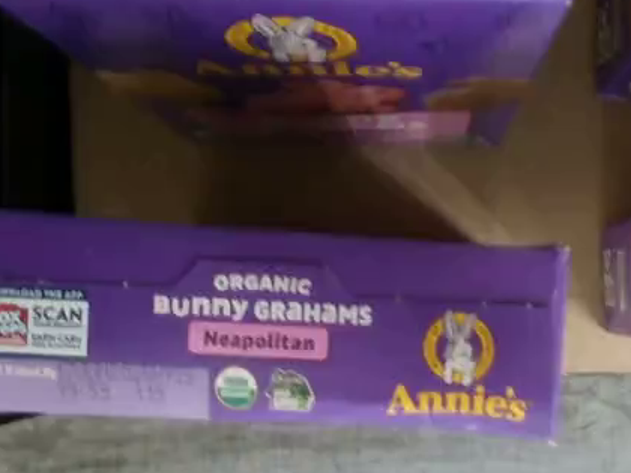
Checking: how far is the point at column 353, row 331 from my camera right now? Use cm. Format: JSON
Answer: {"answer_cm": 20.2}
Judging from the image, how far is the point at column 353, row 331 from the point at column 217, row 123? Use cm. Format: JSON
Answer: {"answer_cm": 17.6}
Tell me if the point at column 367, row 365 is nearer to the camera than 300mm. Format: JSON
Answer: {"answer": true}
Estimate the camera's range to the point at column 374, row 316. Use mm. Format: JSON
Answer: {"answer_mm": 202}
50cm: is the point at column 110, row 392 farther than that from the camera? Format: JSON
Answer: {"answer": false}
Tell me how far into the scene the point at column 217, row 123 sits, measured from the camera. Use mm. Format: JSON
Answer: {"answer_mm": 359}
